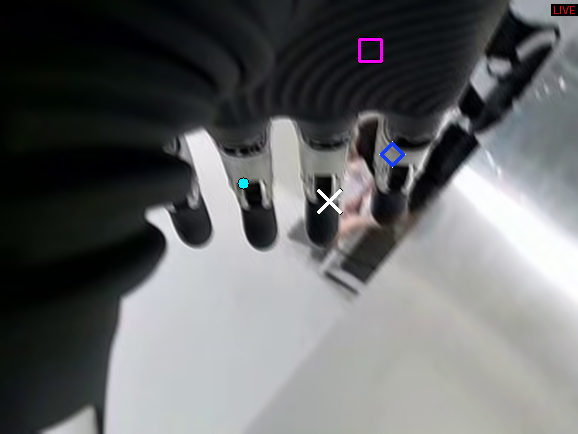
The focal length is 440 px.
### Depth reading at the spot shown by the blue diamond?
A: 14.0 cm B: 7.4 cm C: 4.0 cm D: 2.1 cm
A

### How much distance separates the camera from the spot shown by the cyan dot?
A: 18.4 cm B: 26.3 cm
A

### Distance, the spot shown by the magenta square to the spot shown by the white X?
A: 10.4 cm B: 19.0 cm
A

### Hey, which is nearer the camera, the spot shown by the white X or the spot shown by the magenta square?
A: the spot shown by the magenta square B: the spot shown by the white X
A

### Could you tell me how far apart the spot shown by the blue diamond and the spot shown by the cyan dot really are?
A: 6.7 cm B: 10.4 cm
A

